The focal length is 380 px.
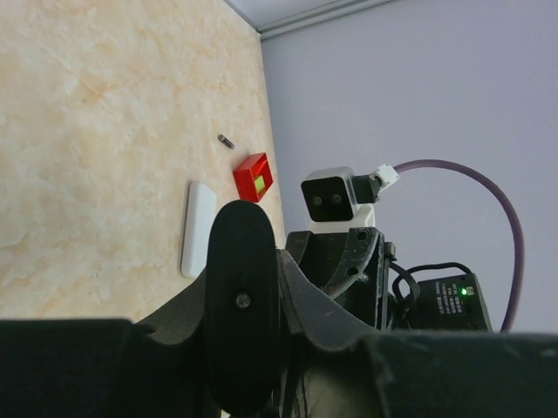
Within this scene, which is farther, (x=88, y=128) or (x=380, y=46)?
(x=380, y=46)

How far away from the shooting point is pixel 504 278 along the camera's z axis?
80.4 cm

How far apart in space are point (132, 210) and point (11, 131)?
0.490 feet

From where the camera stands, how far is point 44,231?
0.998 feet

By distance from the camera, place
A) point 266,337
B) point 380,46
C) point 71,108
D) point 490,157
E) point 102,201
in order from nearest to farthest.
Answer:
1. point 266,337
2. point 71,108
3. point 102,201
4. point 490,157
5. point 380,46

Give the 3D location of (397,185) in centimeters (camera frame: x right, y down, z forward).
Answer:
(26.2, -5.2, 86.0)

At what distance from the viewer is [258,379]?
7.7 cm

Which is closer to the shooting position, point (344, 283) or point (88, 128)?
point (344, 283)

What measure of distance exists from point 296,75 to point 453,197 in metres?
0.46

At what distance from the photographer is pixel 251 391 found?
0.08 m

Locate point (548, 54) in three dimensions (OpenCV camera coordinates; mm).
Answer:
(513, -295, 749)

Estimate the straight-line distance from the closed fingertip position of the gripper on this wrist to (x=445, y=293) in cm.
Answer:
22.6

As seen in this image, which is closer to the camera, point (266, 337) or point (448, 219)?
point (266, 337)

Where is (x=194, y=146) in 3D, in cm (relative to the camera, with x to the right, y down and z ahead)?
(-12.5, -9.2, 55.1)

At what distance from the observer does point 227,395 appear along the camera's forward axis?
3.05 inches

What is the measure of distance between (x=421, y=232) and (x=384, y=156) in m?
0.19

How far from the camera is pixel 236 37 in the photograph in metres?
0.74

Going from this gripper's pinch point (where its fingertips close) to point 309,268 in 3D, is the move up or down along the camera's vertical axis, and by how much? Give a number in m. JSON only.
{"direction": "down", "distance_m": 0.026}

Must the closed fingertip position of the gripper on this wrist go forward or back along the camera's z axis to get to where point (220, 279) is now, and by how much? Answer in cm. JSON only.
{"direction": "back", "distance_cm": 7.3}

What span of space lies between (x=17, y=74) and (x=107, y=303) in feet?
0.73

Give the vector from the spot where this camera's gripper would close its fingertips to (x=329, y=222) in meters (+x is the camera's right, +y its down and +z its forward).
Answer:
(0.052, -0.008, 0.176)

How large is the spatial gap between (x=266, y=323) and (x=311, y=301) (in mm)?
29

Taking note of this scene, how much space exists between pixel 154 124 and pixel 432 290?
364mm

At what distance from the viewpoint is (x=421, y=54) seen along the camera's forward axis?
32.35 inches

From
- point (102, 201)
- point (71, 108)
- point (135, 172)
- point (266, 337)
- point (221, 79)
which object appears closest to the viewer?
point (266, 337)

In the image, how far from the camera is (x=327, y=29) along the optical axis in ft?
2.90

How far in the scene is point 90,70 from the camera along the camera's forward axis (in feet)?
1.22
